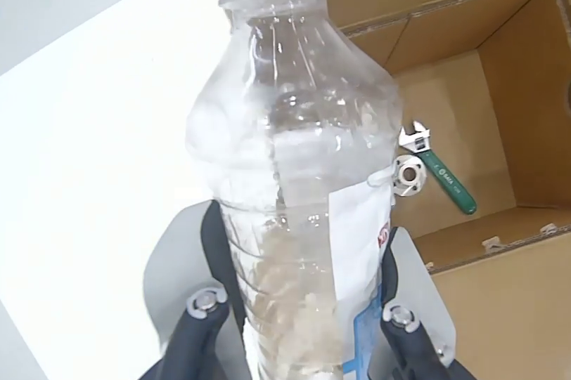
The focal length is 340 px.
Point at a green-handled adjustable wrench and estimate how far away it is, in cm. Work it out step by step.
Pixel: (415, 140)
Edge pixels: (410, 132), (476, 204)
Size in the image = √((476 - 410)² + (204 - 132)²) = 98 px
Actual size ≈ 12.9 cm
Depth = focal length × actual size / size in the image = 340 × 12.9 / 98 = 44.8 cm
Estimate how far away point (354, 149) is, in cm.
9.0
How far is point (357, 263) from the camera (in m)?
0.109
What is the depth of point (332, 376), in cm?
13.3
